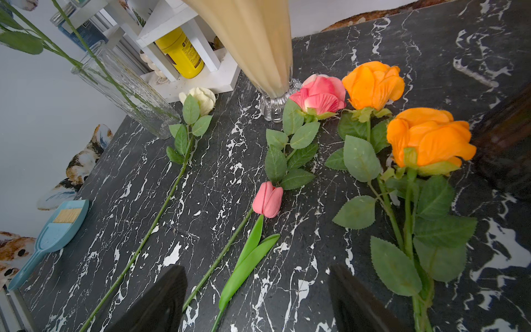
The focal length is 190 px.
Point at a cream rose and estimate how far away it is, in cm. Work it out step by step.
Pixel: (200, 99)
Endpoints: (188, 91), (213, 108)
Size in pixels = √((213 − 188)² + (108 − 91)²) = 30 px
True size ≈ 6.6 cm
Depth = focal length × true size ÷ size in pixels = 190 × 6.6 ÷ 30 = 41.8 cm
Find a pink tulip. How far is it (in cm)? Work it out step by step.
Pixel: (267, 199)
Endpoints: (262, 214), (274, 187)
Size in pixels = √((274 − 262)² + (214 − 187)²) = 30 px
True size ≈ 3.8 cm
Depth = focal length × true size ÷ size in pixels = 190 × 3.8 ÷ 30 = 24.1 cm
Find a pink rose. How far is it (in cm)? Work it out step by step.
Pixel: (319, 93)
Endpoints: (305, 80), (336, 111)
Size in pixels = √((336 − 305)² + (111 − 80)²) = 44 px
True size ≈ 6.6 cm
Depth = focal length × true size ÷ size in pixels = 190 × 6.6 ÷ 44 = 28.5 cm
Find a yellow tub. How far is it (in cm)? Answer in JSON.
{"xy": [179, 54], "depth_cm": 46.4}
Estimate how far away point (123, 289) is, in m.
0.326
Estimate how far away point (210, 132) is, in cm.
41.3
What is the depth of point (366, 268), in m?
0.201
